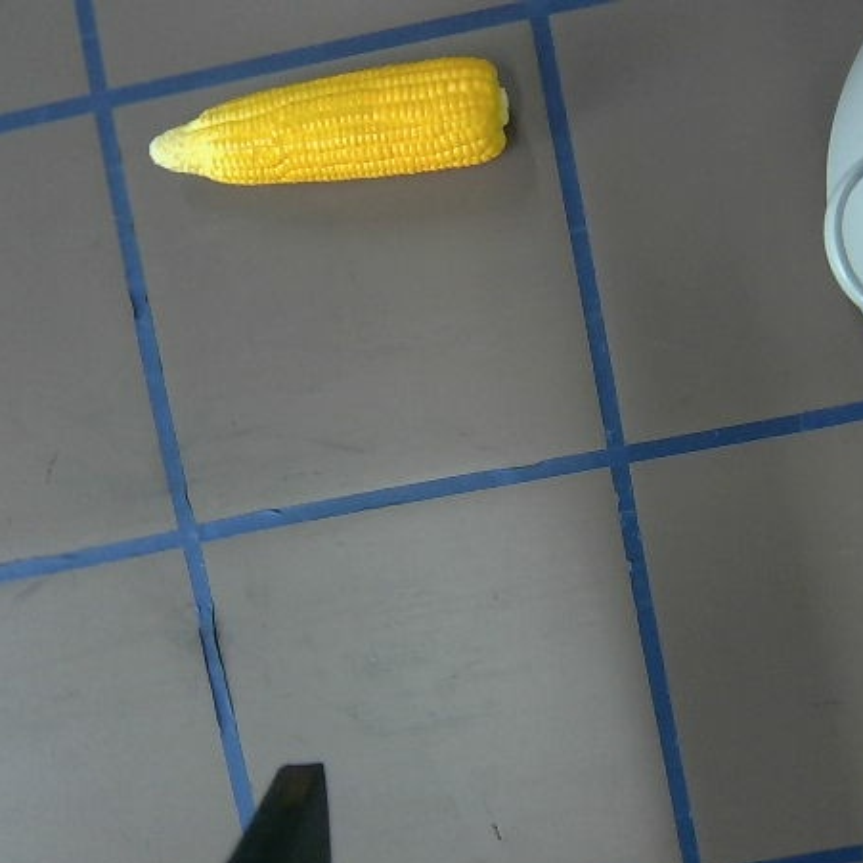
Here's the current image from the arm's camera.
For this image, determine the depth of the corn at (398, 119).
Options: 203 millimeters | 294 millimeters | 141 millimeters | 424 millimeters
424 millimeters
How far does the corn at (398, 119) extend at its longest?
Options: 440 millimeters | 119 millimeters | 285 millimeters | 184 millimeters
184 millimeters
